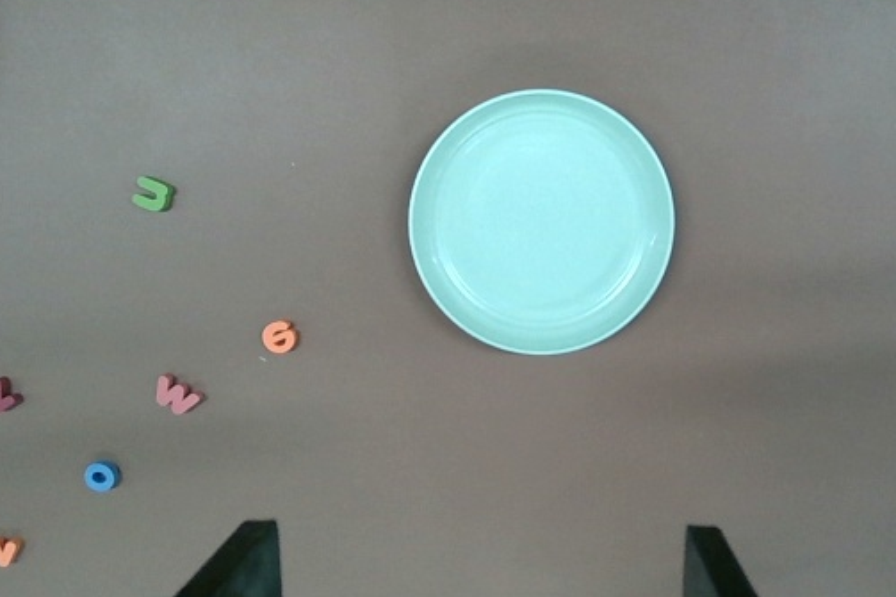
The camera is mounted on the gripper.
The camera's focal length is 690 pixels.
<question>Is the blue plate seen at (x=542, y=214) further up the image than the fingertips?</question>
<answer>Yes.</answer>
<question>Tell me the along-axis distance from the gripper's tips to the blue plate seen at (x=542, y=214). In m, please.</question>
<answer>The blue plate seen at (x=542, y=214) is 0.381m ahead.</answer>
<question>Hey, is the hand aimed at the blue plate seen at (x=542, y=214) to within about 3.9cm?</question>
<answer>No</answer>
